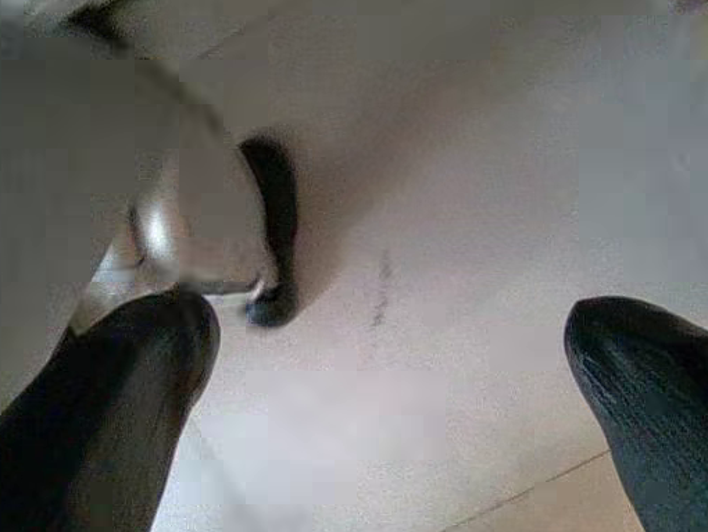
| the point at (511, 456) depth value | 25.9 inches |
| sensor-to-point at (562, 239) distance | 24.7 inches |
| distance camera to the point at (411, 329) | 25.1 inches |
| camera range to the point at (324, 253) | 24.4 inches |
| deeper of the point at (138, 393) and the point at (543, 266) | the point at (543, 266) |
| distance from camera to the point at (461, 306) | 24.9 inches |
